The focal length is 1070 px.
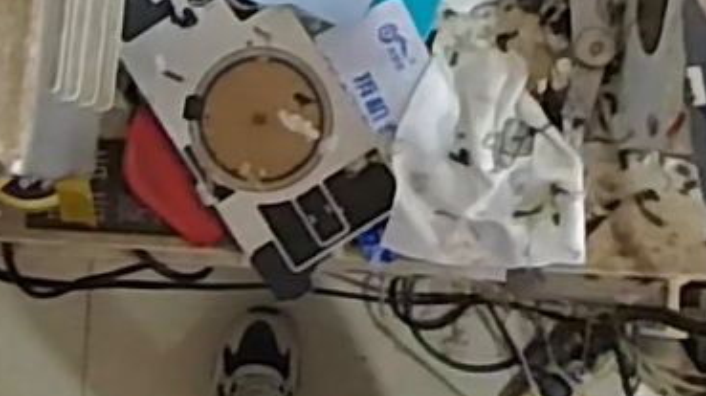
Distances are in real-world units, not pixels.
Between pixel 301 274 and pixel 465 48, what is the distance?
4.05 inches

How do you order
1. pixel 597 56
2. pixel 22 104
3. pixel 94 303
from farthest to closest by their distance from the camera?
pixel 94 303 → pixel 597 56 → pixel 22 104

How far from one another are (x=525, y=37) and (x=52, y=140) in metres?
0.18

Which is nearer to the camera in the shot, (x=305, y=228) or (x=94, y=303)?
(x=305, y=228)

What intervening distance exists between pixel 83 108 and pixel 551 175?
16.7 centimetres

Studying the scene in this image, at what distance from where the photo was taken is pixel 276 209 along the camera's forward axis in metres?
0.40

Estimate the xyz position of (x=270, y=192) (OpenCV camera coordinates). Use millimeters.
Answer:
(-31, -2, 399)

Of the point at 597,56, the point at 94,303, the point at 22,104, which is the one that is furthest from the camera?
the point at 94,303

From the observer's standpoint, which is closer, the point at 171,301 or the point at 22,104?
the point at 22,104

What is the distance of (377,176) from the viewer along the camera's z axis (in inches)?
15.49

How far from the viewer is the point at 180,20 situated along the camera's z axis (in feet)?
1.29

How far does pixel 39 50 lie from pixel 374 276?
1191 mm

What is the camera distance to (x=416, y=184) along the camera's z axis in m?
0.40

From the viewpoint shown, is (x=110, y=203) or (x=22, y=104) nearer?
(x=22, y=104)

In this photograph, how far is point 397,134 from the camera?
0.39m

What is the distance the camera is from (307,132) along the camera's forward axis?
0.40m

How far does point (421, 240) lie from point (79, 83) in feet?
0.47

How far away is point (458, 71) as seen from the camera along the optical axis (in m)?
0.39

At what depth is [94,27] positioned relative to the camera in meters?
0.32

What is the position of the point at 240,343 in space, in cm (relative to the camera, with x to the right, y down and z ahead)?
(-15.1, 19.2, 142.3)

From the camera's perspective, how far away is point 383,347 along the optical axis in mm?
1459

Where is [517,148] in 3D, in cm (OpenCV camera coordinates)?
(5.8, -1.8, 38.9)

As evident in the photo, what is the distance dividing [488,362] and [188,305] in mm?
412
